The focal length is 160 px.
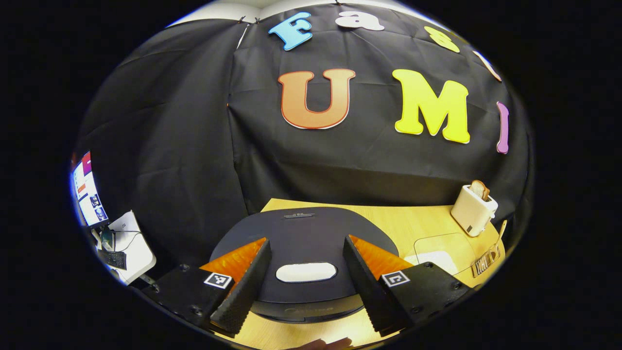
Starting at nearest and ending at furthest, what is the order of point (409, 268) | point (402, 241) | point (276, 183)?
point (409, 268) → point (402, 241) → point (276, 183)

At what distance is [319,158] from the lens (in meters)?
0.556

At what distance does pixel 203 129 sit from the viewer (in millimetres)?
532

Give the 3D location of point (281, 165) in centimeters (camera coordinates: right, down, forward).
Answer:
(-11.9, -5.4, 61.7)

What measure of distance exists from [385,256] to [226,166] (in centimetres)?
74.0

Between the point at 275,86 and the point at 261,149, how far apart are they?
31.7 cm

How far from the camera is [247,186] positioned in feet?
2.385

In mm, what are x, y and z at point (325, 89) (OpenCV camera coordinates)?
(56, -357, 474)

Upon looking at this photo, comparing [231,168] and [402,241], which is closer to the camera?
[402,241]

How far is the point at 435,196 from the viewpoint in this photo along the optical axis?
509mm

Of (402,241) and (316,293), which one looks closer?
(316,293)

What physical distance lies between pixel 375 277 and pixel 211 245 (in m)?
0.897

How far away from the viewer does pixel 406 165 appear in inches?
18.92

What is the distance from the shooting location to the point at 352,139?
0.507 m

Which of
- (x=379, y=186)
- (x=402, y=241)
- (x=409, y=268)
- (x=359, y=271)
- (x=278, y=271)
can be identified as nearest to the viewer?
(x=409, y=268)

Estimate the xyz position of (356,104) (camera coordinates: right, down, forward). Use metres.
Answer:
(0.159, -0.282, 0.463)

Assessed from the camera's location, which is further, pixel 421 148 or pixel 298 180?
pixel 298 180

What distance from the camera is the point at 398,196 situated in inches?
22.03

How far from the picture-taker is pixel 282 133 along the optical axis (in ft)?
1.840

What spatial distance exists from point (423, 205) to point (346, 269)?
0.660 m

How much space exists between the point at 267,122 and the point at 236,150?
229 mm

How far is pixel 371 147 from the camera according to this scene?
498 mm

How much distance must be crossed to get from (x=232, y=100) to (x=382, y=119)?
648 millimetres
